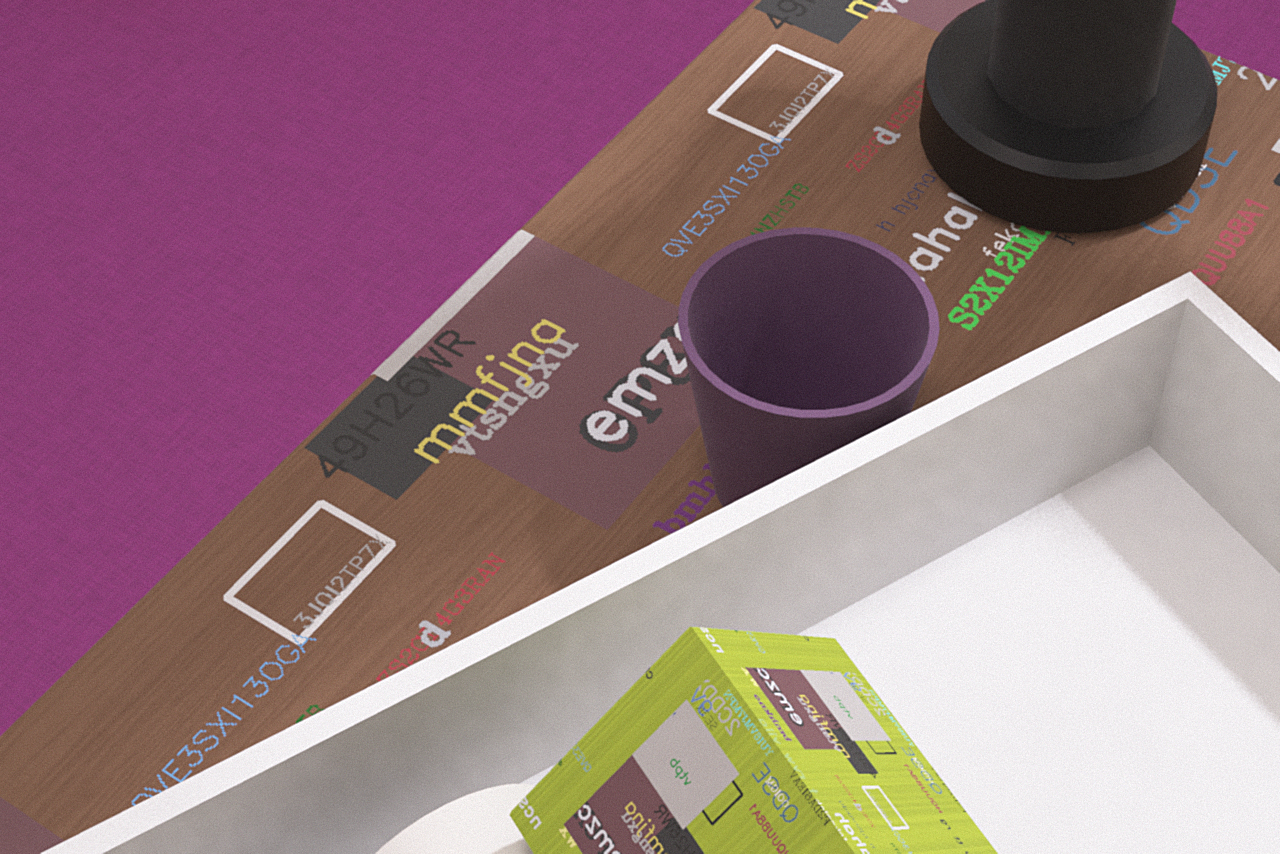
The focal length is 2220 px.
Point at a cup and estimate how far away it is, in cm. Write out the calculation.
Pixel: (800, 350)
Endpoints: (693, 392), (920, 279)
Size in the image = √((920 − 693)² + (392 − 279)²) = 254 px
Real size ≈ 8.2 cm
Distance from the camera = focal length × real size ÷ size in the image = 2220 × 8.2 ÷ 254 = 71.7 cm
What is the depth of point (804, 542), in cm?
66.8
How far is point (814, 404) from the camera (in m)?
0.761
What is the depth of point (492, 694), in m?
0.627
